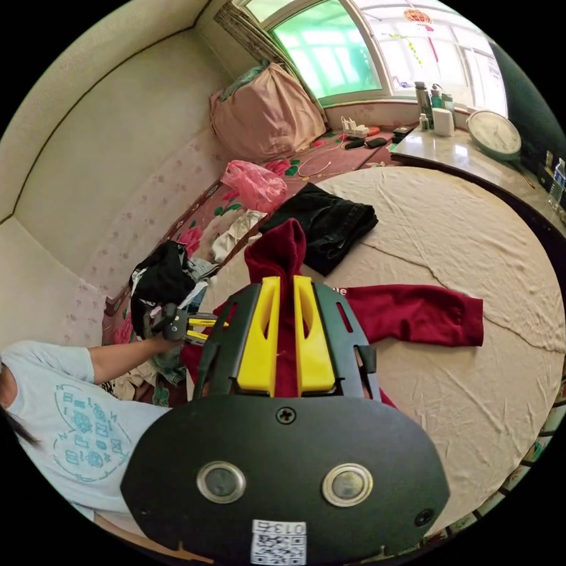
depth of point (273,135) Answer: About 118.9 centimetres.
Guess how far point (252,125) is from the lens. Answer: Roughly 120.5 centimetres.
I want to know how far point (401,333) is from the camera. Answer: The depth is 29.2 centimetres.
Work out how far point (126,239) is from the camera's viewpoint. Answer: It's roughly 162.8 centimetres from the lens.
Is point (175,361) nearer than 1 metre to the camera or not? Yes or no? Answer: yes
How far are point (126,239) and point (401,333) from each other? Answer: I get 263.2 centimetres.
